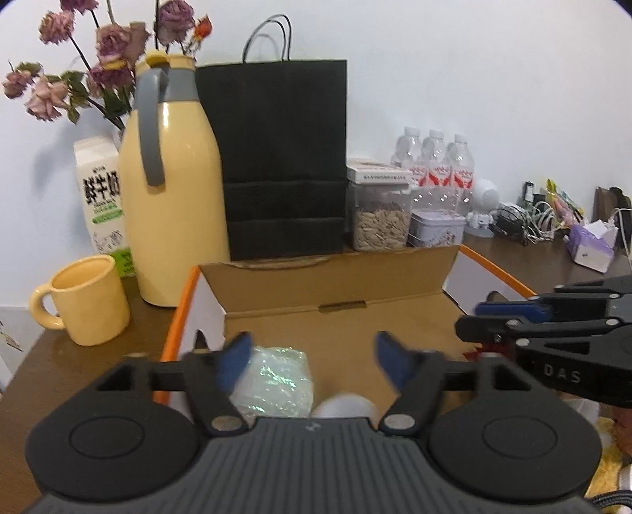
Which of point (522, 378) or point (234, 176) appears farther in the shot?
point (234, 176)

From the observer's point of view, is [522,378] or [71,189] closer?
[522,378]

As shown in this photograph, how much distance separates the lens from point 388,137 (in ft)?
1.82

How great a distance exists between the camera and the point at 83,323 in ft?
0.82

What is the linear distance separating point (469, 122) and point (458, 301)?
0.47m

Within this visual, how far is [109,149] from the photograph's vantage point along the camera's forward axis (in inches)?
13.50

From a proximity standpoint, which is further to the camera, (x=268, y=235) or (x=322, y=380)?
(x=268, y=235)

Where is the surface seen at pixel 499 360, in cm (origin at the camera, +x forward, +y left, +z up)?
(8.3, -6.4, -3.3)

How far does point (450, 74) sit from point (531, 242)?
17.45 inches

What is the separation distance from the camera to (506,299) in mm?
270

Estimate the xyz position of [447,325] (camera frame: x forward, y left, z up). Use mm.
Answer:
(312, -155, -71)

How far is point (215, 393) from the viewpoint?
0.237ft

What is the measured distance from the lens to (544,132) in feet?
1.93

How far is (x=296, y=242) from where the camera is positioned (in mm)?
489

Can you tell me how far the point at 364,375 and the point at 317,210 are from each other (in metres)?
0.29

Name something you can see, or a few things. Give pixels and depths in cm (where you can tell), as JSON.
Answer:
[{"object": "white cap", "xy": [344, 404]}, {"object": "cardboard box", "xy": [335, 284], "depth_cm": 33.9}]

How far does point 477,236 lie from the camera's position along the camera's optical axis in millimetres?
600

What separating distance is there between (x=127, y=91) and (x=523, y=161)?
0.91m
